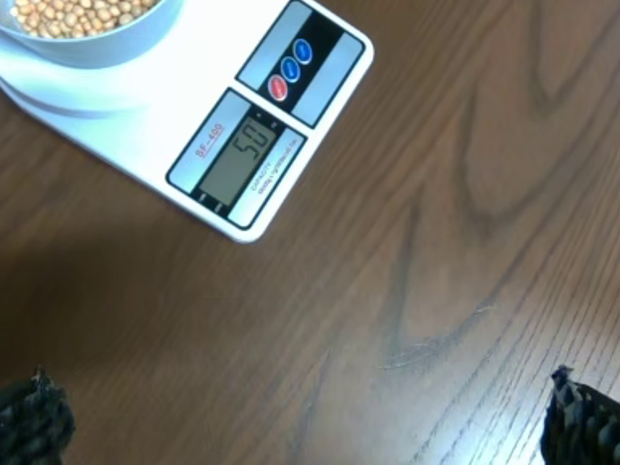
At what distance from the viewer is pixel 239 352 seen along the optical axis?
29.4 centimetres

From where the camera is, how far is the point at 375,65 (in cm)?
34.1

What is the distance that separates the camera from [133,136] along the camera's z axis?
0.963 feet

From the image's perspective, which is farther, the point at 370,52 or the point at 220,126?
the point at 370,52

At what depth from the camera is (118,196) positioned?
30.9cm

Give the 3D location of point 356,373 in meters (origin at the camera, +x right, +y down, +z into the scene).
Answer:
(0.026, 0.079, 0.296)

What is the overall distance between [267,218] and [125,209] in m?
0.085

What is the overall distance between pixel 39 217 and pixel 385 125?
21.5 cm

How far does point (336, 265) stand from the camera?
309 millimetres

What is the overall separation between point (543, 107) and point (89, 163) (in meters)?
0.290

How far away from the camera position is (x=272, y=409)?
0.289 m

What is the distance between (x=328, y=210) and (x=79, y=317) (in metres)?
0.154

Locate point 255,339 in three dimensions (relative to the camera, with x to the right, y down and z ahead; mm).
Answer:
(-31, 60, 296)

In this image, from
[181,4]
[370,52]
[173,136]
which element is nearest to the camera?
[181,4]

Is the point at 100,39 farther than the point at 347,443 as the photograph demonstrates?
No

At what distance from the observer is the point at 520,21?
1.174ft

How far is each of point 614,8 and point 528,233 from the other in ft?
0.602

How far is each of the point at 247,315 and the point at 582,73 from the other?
274mm

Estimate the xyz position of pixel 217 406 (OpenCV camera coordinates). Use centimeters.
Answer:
(-5.1, 9.5, 28.7)

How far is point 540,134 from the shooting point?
0.339 m

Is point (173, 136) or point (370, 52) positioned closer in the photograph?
point (173, 136)

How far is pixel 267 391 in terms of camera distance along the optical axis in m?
0.291

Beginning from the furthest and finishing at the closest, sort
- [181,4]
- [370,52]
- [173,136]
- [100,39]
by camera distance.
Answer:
[370,52], [173,136], [181,4], [100,39]
